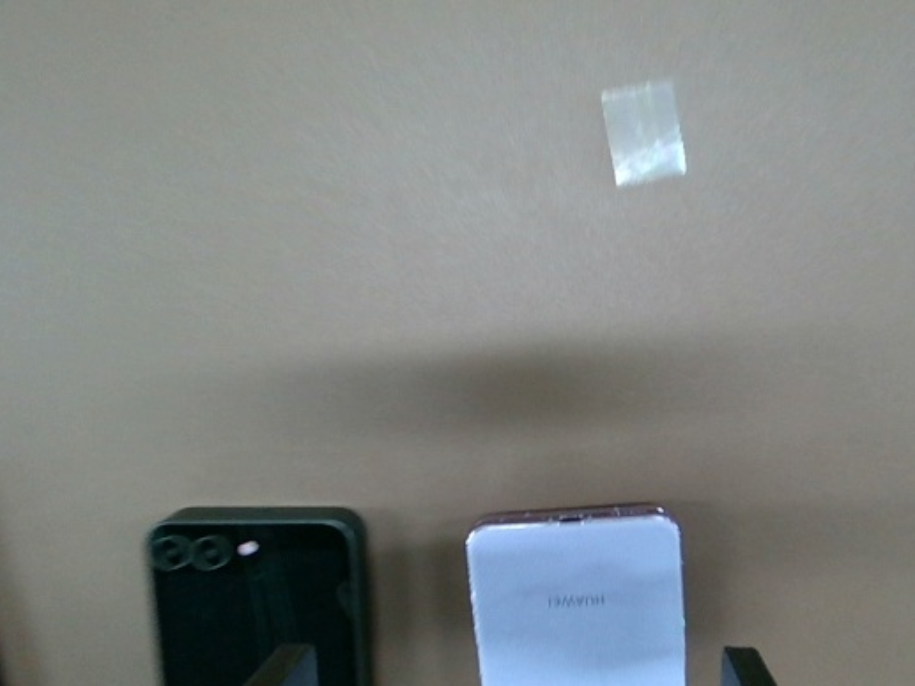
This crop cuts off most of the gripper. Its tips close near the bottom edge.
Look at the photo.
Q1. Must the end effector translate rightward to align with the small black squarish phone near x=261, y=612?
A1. no

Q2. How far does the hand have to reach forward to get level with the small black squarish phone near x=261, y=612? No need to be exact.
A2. about 8cm

